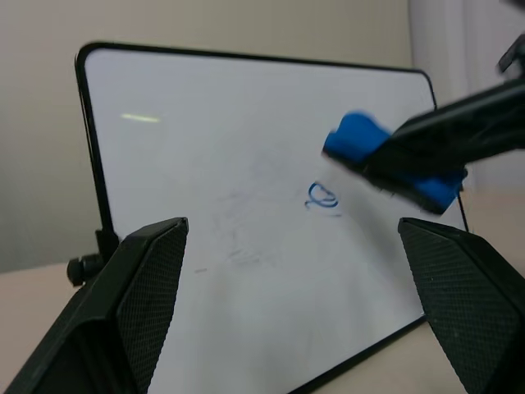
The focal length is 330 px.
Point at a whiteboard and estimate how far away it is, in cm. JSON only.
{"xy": [247, 213], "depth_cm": 20.9}
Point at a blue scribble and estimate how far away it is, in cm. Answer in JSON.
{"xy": [321, 198], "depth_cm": 24.2}
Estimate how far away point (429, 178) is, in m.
0.143
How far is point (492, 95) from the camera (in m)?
0.121
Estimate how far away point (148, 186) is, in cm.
18.5
